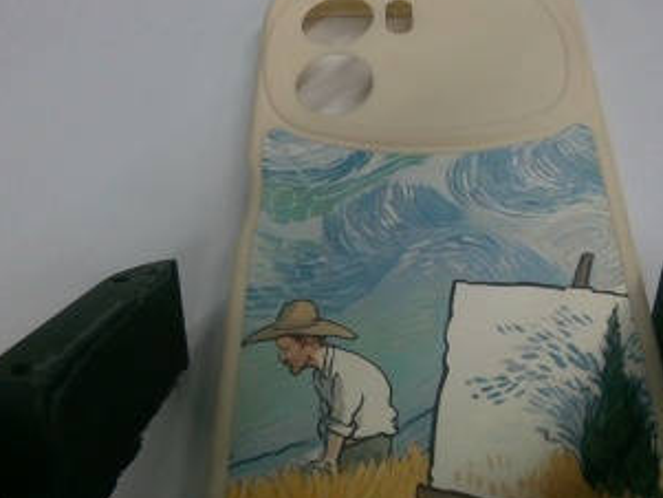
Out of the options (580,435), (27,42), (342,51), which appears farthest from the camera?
(27,42)

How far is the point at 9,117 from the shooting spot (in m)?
0.14

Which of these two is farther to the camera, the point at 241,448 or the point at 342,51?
the point at 342,51

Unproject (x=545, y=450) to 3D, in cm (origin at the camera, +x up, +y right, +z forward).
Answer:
(-3.4, 3.6, 7.7)

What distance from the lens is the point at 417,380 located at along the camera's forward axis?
0.08 metres

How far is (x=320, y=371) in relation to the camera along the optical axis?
0.285ft

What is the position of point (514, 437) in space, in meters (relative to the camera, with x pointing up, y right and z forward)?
(-0.032, 0.031, 0.078)

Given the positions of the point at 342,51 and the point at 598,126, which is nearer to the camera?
the point at 598,126

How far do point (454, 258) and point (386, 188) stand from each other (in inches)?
0.83

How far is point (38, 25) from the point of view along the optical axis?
153 millimetres

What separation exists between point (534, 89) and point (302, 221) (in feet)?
0.21

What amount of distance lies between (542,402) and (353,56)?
3.66 inches

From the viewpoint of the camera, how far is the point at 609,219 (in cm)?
9.3

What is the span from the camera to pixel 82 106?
0.454 ft

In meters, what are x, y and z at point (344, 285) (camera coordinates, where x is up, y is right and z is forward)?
(-0.007, 0.003, 0.093)

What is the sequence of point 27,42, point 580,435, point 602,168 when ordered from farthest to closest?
point 27,42 → point 602,168 → point 580,435

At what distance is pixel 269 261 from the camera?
98 millimetres

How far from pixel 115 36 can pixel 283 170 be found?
0.269 ft

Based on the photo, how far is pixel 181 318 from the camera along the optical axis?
8.6 centimetres

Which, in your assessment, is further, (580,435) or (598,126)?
(598,126)

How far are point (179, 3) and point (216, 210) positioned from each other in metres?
0.07

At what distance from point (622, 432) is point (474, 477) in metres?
0.03

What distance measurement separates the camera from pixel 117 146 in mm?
132
